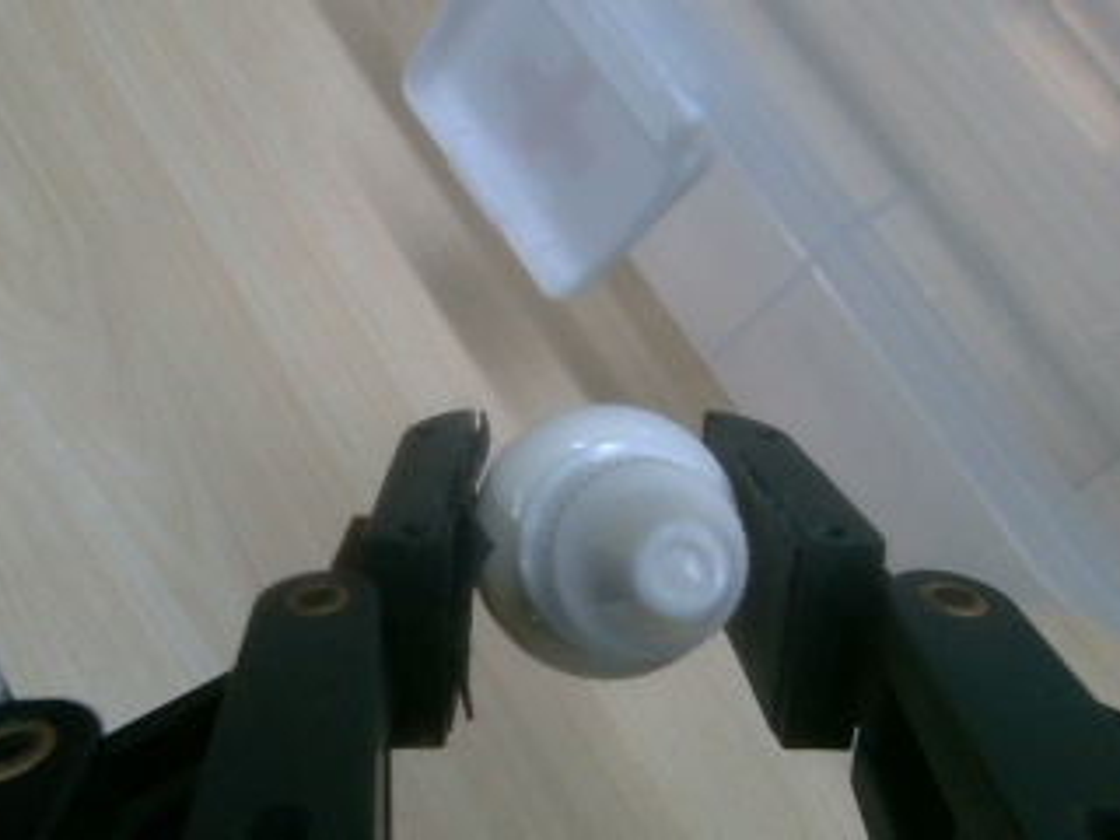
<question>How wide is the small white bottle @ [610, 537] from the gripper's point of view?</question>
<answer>About 1.0 inches.</answer>
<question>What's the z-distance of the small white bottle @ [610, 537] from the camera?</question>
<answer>About 2.8 inches.</answer>
